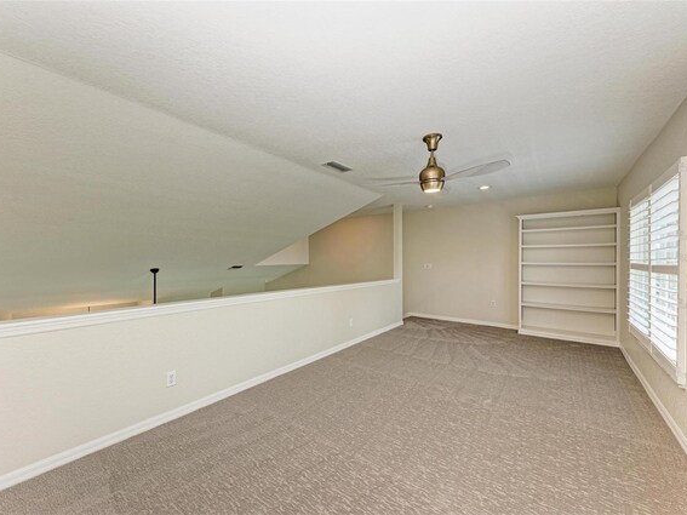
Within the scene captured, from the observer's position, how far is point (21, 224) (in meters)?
2.58

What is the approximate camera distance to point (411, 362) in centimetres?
401

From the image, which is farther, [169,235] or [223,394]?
[169,235]

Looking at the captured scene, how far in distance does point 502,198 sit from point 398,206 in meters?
1.84

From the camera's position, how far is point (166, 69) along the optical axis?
1.72m

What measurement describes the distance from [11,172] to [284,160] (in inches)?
82.8

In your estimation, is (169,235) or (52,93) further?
(169,235)

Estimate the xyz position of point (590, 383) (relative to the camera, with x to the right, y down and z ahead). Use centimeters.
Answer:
(259, 133, 338)

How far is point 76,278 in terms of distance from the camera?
383 centimetres

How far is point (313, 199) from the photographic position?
430 centimetres

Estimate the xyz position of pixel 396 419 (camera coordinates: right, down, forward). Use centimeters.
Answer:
(44, 136, 262)

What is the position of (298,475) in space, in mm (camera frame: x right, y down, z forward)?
(-286, 1367, 1945)

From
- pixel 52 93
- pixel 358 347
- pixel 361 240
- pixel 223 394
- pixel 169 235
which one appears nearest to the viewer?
pixel 52 93

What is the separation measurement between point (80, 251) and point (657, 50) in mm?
4908

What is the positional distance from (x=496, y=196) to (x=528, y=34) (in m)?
4.42

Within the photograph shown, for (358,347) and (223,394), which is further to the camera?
(358,347)

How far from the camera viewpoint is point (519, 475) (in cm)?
197

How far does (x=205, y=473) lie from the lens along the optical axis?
6.38 feet

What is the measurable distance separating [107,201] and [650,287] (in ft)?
16.6

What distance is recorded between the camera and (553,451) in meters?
2.22

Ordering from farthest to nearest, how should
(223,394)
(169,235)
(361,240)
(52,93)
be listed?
(361,240), (169,235), (223,394), (52,93)

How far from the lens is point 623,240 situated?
446cm

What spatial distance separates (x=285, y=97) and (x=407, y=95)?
811mm
